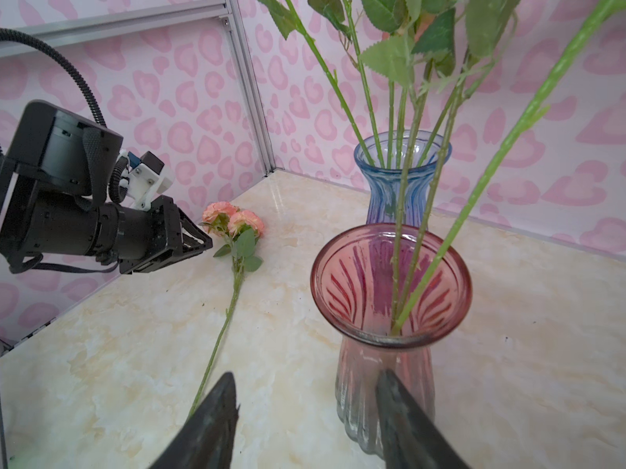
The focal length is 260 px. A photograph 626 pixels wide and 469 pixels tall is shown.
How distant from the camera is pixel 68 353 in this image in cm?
42.2

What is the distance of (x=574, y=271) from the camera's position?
0.401 metres

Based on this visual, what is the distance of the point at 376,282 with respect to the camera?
8.70 inches

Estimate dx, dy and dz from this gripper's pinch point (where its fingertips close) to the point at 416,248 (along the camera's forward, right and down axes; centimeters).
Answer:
(9.8, 7.8, -4.1)

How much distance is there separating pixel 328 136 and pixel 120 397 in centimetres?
62.9

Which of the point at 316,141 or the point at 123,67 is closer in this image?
the point at 123,67

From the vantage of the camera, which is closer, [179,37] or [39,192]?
[39,192]

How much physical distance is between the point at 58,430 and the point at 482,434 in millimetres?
518

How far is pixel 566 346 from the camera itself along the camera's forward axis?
327mm

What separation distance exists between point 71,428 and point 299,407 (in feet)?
1.004

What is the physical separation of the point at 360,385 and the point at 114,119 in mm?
660

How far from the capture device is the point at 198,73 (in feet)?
2.101

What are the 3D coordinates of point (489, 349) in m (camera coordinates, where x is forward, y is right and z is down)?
(0.336, 0.222, 0.136)

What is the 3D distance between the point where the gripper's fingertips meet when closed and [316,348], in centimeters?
29.3

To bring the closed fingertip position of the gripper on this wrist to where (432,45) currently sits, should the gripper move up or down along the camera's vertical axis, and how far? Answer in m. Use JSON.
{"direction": "up", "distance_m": 0.149}

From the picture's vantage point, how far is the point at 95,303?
501mm

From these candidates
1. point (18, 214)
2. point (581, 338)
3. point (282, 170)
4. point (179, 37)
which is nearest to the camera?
point (18, 214)

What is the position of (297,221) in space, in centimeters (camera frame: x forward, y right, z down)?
(60.1, -3.7, -2.7)

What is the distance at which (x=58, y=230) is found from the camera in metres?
0.230

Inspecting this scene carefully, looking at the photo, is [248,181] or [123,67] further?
[248,181]

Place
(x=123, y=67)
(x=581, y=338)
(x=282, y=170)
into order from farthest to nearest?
(x=282, y=170)
(x=123, y=67)
(x=581, y=338)

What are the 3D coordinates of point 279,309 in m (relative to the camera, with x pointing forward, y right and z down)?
(0.426, -0.055, 0.115)

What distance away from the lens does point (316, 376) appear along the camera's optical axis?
1.121ft

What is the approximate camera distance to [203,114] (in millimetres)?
678

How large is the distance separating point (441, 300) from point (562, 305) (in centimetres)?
32.5

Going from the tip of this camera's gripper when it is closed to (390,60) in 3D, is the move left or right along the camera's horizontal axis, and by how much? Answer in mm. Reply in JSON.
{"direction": "right", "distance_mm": 61}

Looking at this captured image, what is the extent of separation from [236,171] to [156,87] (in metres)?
0.282
